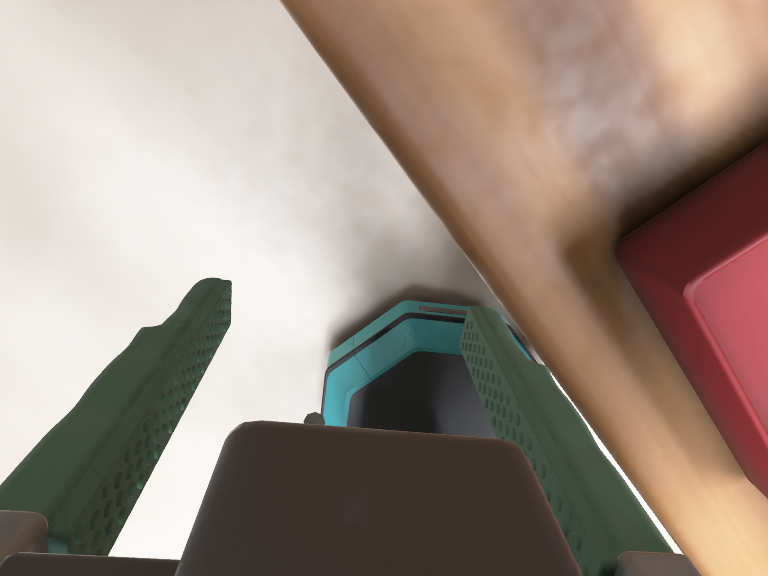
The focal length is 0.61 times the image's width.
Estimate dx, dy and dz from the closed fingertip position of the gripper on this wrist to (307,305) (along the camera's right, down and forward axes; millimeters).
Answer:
(-146, 27, 820)

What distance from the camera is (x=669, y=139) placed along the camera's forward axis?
170mm

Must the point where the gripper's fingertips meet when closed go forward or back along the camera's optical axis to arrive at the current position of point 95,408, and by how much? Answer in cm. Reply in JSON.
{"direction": "back", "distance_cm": 7.5}

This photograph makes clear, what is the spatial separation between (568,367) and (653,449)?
2.53 inches

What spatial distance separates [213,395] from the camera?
1055 millimetres

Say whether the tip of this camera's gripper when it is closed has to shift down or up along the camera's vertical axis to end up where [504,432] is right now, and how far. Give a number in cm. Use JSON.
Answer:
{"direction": "down", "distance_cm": 2.7}

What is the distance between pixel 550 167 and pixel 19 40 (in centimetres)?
97.5

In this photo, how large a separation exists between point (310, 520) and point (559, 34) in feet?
0.550

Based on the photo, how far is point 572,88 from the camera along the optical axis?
0.162m

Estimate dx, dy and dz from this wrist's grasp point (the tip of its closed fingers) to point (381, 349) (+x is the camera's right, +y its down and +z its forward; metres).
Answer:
(0.007, 0.103, 0.710)

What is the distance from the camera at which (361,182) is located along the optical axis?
90.1cm

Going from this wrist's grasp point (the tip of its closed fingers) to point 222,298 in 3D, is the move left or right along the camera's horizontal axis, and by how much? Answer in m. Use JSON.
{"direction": "left", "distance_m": 0.038}

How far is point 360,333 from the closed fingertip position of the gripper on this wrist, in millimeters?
786

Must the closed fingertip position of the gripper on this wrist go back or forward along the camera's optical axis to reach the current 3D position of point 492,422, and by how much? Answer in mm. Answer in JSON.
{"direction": "back", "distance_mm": 37}

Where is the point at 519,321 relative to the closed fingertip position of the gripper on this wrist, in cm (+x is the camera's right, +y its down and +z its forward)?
(6.8, 0.5, 3.1)

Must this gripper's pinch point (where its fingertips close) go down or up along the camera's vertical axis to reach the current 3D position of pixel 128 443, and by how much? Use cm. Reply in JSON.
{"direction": "down", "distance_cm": 1.9}

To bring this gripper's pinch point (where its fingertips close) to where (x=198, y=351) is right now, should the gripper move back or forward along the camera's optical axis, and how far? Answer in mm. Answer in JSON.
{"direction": "back", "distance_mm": 41}

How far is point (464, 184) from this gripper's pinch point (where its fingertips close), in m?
0.062

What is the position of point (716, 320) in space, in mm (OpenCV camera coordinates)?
(135, 13, 195)

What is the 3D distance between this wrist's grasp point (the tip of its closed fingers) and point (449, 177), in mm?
60
